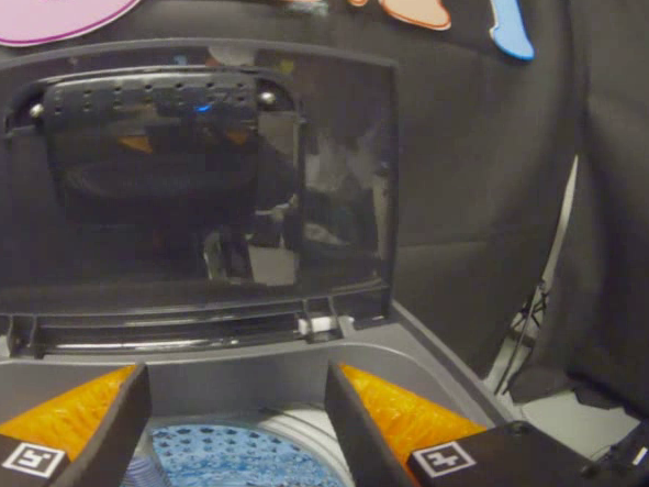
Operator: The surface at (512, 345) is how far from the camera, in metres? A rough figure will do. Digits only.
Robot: 0.98
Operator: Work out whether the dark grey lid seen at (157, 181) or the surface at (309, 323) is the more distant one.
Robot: surface at (309, 323)
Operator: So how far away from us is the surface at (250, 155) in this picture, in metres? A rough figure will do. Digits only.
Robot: 0.21
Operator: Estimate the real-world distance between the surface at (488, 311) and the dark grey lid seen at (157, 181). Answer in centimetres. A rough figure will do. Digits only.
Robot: 71
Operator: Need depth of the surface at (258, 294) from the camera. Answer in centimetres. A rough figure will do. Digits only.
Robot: 25
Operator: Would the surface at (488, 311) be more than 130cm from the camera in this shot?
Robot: no
